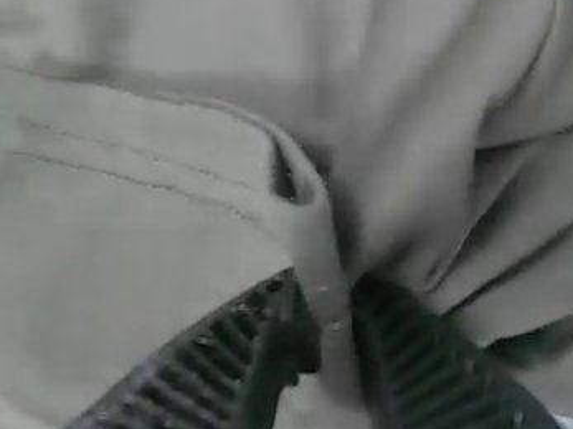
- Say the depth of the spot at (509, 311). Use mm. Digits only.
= 147
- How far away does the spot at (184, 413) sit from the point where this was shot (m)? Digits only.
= 0.10
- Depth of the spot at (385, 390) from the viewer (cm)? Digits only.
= 11
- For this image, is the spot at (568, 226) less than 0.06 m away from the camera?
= No.
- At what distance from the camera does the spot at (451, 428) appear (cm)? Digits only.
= 9
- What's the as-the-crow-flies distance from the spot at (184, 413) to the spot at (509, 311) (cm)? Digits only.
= 8
